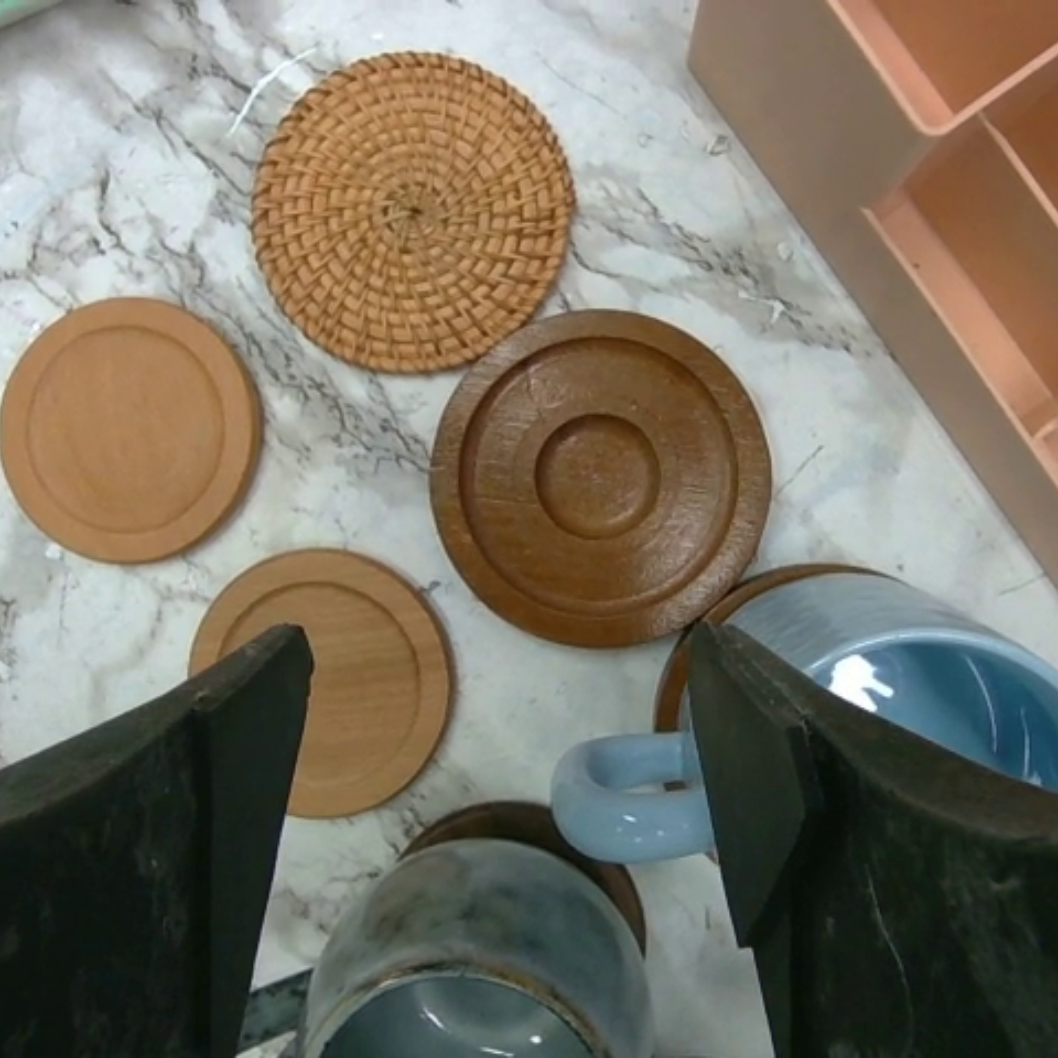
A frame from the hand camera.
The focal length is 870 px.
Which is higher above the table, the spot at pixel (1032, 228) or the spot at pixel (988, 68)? spot at pixel (1032, 228)
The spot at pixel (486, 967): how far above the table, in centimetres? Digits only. 9.2
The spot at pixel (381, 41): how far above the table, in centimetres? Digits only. 0.0
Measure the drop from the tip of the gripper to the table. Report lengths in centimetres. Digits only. 14.2
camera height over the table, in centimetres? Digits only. 29.0
